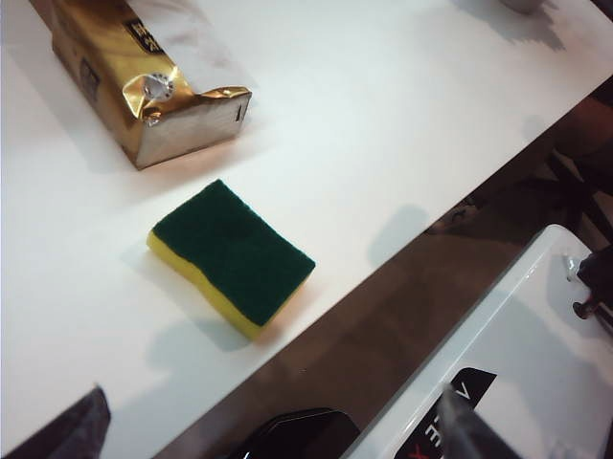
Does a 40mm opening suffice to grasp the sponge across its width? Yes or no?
No.
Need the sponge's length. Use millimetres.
101mm.
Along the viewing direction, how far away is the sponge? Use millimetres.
310mm.
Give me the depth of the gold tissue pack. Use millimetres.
314mm.
